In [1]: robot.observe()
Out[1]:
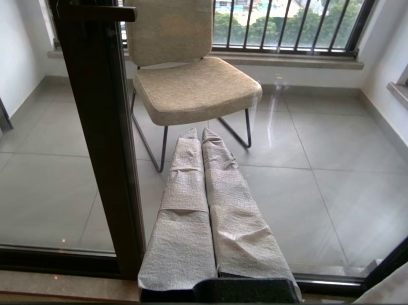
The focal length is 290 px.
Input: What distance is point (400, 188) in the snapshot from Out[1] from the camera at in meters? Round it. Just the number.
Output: 1.6
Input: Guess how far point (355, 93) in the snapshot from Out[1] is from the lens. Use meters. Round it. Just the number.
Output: 2.2
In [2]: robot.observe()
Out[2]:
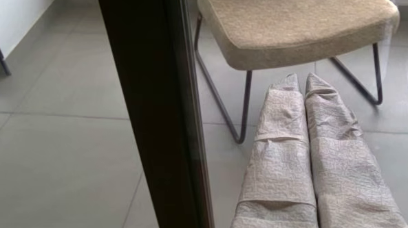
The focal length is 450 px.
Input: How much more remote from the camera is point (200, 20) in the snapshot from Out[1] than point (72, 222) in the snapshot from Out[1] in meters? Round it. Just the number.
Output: 0.3
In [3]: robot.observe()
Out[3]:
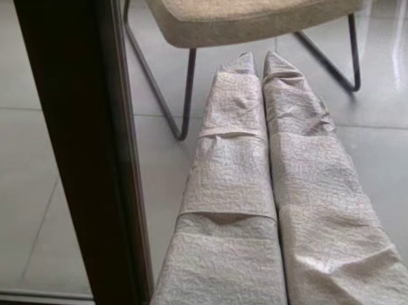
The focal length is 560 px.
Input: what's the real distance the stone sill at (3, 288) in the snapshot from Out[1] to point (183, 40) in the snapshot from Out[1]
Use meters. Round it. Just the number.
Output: 1.4
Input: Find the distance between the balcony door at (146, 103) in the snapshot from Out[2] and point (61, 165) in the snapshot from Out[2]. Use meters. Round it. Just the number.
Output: 1.0
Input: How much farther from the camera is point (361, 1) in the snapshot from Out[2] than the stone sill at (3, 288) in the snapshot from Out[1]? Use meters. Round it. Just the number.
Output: 0.4
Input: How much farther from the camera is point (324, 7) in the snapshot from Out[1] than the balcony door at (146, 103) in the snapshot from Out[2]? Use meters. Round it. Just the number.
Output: 1.4
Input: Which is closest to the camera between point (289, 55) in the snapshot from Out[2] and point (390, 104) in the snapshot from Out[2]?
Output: point (289, 55) in the snapshot from Out[2]
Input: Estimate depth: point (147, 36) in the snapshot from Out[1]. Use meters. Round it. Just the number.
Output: 1.5
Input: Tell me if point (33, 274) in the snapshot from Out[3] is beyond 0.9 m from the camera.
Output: Yes.
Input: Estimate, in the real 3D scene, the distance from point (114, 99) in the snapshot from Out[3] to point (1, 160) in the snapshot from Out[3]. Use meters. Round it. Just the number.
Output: 1.0
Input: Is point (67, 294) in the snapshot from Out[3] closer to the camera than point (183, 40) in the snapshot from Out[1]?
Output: Yes.
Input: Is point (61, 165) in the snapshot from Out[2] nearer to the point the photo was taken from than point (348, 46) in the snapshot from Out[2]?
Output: No.
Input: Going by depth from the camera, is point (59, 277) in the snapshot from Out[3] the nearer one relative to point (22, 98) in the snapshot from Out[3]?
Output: Yes.
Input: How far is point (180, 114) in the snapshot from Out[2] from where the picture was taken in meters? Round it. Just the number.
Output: 0.6
